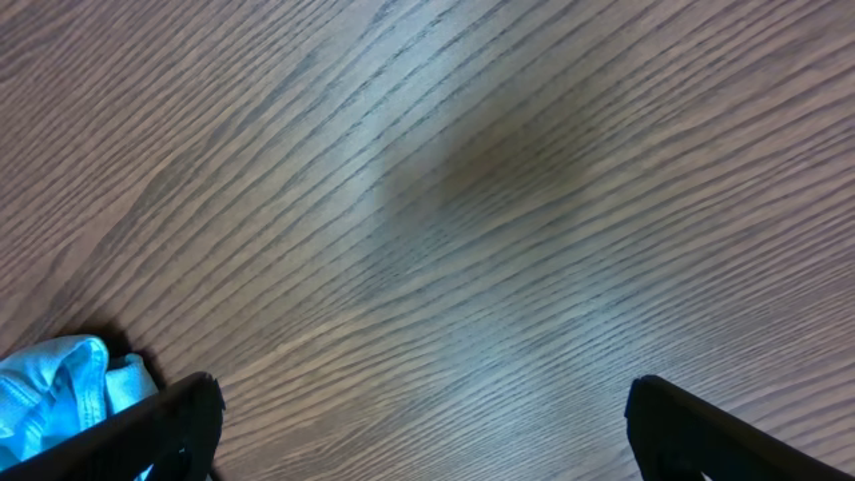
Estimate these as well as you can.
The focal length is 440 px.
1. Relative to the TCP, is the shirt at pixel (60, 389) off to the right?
No.
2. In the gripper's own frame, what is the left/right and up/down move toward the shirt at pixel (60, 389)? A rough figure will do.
Left 22 cm and down 12 cm.
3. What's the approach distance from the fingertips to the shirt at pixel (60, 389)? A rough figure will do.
12 cm.
